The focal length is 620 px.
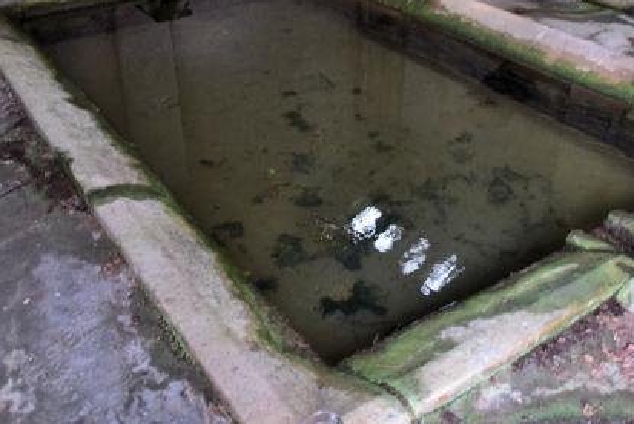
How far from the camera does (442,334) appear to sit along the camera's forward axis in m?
2.03

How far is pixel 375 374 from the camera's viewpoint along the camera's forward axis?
6.35ft

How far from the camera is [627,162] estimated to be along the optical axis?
338 centimetres

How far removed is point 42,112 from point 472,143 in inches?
92.4

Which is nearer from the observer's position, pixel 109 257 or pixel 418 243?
pixel 109 257

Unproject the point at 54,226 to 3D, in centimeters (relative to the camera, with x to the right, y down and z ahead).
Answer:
(-106, 6, 255)

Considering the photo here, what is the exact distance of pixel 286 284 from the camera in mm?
2701

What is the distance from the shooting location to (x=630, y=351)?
2.01 metres

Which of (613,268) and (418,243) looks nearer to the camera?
(613,268)

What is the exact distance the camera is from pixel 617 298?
2.18m

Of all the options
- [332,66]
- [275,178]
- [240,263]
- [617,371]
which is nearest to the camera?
[617,371]

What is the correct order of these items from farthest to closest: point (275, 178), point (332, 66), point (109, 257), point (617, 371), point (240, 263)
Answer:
1. point (332, 66)
2. point (275, 178)
3. point (240, 263)
4. point (109, 257)
5. point (617, 371)

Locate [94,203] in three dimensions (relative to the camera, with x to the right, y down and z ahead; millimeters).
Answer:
(-906, -37, 2567)

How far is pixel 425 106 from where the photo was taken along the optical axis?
3.98 m

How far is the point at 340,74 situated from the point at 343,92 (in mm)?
293

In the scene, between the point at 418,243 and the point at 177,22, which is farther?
the point at 177,22

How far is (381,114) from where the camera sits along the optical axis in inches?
153

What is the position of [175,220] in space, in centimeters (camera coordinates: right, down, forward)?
(-56, 3, 251)

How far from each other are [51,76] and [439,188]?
2366 millimetres

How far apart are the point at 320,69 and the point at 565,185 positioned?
1.96 meters

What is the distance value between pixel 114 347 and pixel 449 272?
1.42m

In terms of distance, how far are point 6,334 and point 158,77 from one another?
2.60m

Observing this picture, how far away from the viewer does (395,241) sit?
9.50 ft
